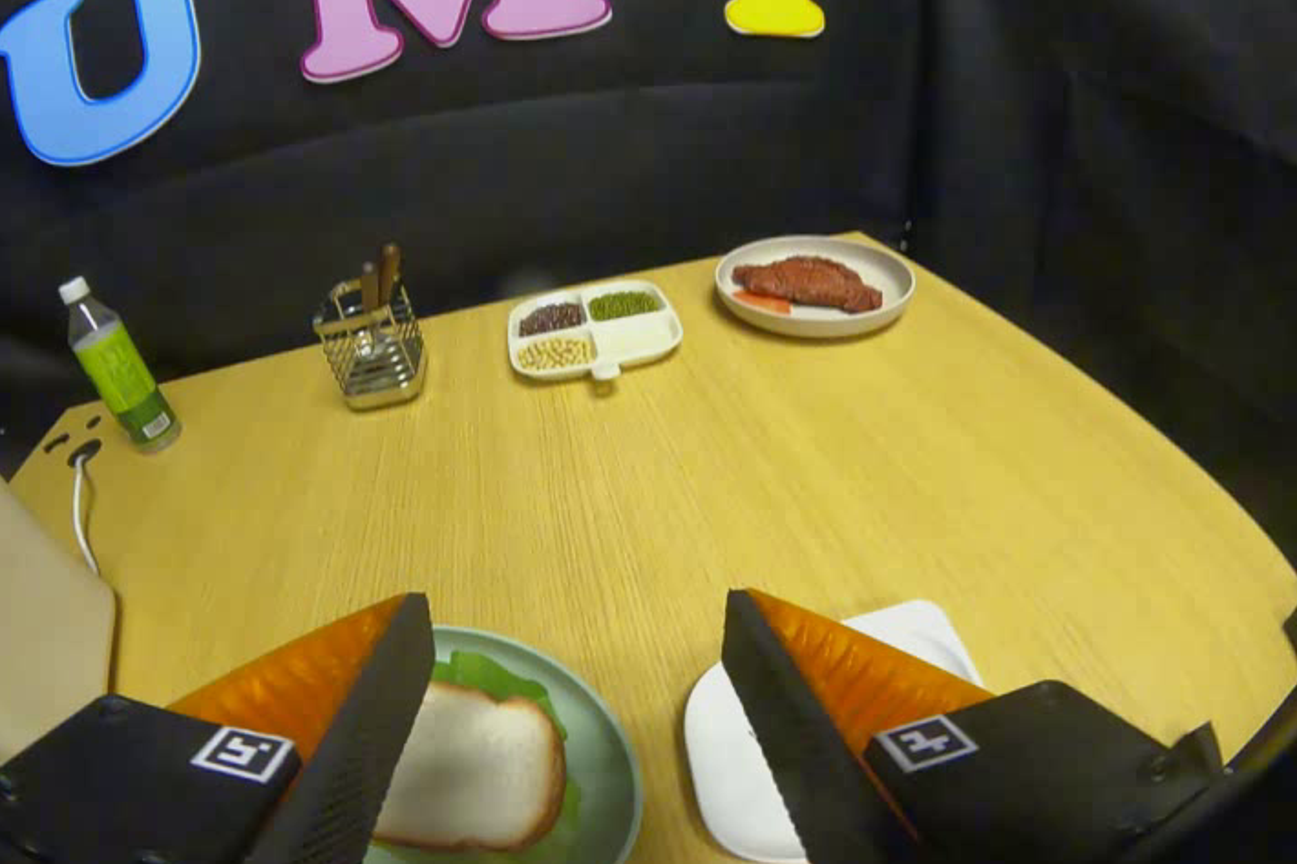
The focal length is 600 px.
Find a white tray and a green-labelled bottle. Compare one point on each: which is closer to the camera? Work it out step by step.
White tray: pixel (627, 342), depth ≈ 50.9 cm
Green-labelled bottle: pixel (99, 337), depth ≈ 44.8 cm
Depths: 44.8 < 50.9
Closer: green-labelled bottle
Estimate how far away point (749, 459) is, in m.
0.380
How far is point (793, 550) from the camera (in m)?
0.306
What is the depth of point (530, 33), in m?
0.549
